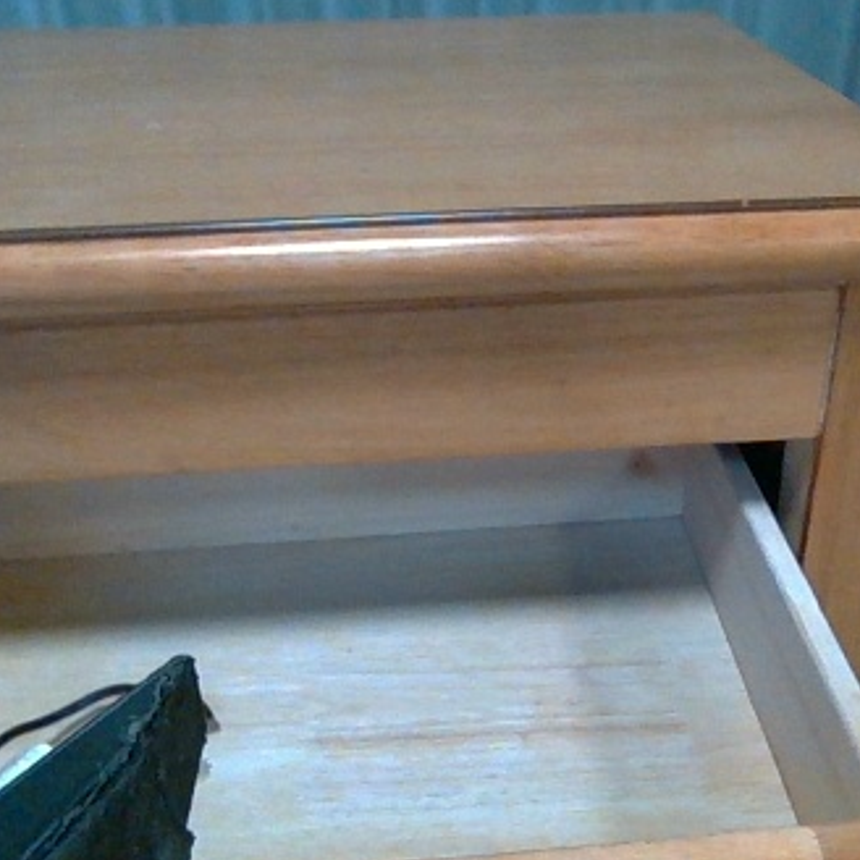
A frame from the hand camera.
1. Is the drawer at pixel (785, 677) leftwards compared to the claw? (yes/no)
No
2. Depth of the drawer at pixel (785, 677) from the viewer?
About 37.5 cm
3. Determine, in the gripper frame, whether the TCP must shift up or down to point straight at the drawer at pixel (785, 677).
Down
